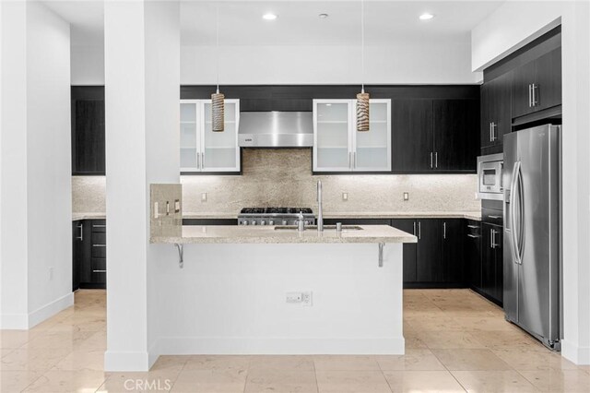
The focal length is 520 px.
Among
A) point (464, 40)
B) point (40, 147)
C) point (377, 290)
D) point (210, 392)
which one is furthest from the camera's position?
point (464, 40)

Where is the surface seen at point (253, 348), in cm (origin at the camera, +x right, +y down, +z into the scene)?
(-30, 111, 381)

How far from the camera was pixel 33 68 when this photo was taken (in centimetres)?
467

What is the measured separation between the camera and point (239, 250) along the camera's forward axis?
3.83 m

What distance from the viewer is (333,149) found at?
6.34 meters

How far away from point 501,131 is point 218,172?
127 inches

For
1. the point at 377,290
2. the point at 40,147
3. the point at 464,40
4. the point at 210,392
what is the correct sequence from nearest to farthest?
1. the point at 210,392
2. the point at 377,290
3. the point at 40,147
4. the point at 464,40

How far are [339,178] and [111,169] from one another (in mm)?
3708

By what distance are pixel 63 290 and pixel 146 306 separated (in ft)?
7.32

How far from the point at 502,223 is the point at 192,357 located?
3176 millimetres

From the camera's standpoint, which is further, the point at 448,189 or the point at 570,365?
the point at 448,189

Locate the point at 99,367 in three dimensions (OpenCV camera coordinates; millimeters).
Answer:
(-1327, 1158, 3535)

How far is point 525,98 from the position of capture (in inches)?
182

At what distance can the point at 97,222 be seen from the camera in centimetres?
612

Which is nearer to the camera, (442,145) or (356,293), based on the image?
(356,293)

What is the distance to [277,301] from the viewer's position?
382 centimetres

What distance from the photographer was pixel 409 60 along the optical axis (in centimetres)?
634

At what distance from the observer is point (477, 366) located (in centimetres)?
355

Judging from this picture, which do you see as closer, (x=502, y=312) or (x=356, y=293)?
(x=356, y=293)

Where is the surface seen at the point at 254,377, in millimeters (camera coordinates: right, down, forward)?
(-256, 1156, 3330)

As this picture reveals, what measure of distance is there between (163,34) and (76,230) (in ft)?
10.3

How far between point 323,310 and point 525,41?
288 centimetres

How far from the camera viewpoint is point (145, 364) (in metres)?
3.46
